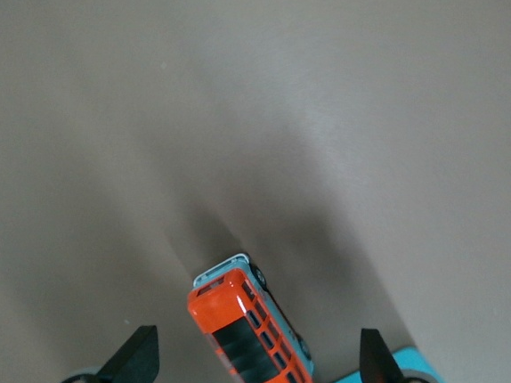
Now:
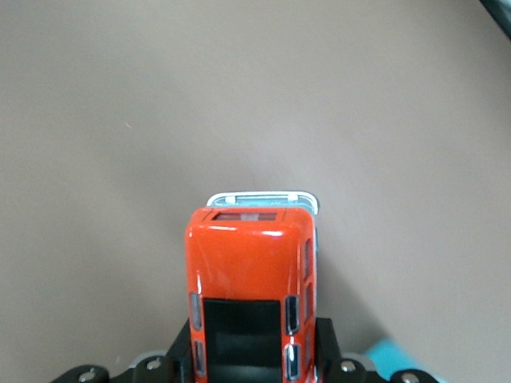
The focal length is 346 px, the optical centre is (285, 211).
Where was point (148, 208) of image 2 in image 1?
[177, 168]
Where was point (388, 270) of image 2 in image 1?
[429, 280]
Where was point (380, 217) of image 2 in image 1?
[434, 224]
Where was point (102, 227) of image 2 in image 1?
[123, 180]
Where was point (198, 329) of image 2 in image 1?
moved
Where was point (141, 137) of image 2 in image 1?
[181, 82]
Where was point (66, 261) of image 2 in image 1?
[78, 210]
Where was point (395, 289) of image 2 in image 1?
[431, 300]
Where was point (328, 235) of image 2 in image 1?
[374, 233]
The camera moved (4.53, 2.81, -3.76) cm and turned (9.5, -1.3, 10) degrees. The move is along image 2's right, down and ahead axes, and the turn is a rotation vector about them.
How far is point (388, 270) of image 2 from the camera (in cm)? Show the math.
Match in image 1: (429, 280)
Lens distortion: small
Corrected for the turn = (429, 280) rotated by (-9.5, 1.3, -10) degrees = (460, 314)
Shift in x = 460 - 388 = 72 px
Pixels from centre = 460 - 285 = 175 px
Depth = (focal length × move right - pixels from centre × move ahead) / shift = (346 × 4.53 - 175 × (-3.76)) / 72 = (1567.38 - (-658)) / 72 = 2225.38 / 72 = 30.9 cm
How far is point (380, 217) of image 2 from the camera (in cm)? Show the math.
Match in image 1: (434, 224)
Lens distortion: small
Corrected for the turn = (434, 224) rotated by (-9.5, 1.3, -10) degrees = (451, 255)
Shift in x = 451 - 380 = 71 px
Pixels from centre = 451 - 285 = 166 px
Depth = (focal length × move right - pixels from centre × move ahead) / shift = (346 × 4.53 - 166 × (-3.76)) / 71 = (1567.38 - (-624.16)) / 71 = 2191.54 / 71 = 30.9 cm
